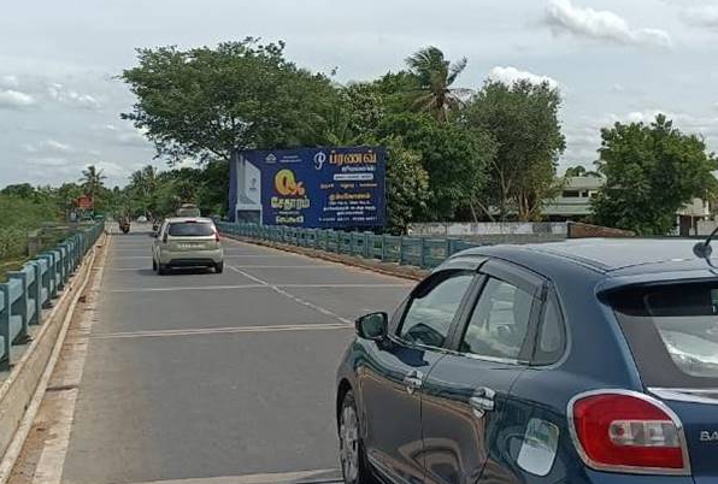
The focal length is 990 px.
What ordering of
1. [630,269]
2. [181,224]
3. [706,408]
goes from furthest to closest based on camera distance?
[181,224], [630,269], [706,408]

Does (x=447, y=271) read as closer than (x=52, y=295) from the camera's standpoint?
Yes

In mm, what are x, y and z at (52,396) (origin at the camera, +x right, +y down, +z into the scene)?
(-2975, 1500, 9845)

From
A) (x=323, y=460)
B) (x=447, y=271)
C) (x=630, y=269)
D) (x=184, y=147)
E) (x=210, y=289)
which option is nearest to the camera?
(x=630, y=269)

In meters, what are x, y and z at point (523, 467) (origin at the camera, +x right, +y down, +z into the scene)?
(0.58, 0.79, 3.49)

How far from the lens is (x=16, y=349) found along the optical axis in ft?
33.4

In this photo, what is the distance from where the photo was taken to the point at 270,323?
15.5 meters

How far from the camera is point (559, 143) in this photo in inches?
2850

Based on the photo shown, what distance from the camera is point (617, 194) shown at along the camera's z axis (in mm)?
67692

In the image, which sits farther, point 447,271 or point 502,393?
point 447,271

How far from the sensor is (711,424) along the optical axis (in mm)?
3138

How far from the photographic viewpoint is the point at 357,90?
7291cm

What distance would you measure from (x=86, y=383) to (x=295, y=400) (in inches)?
103

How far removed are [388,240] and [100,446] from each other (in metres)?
21.3

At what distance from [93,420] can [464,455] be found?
5.37 m

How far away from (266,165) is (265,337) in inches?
1605

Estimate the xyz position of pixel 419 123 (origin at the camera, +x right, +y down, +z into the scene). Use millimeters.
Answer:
(3966, -7739, 64338)

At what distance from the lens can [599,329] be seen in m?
3.47

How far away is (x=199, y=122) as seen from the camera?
213 feet

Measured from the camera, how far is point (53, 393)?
10058mm

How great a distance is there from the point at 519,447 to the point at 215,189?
228ft

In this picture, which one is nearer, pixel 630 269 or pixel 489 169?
pixel 630 269

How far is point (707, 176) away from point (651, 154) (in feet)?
13.5
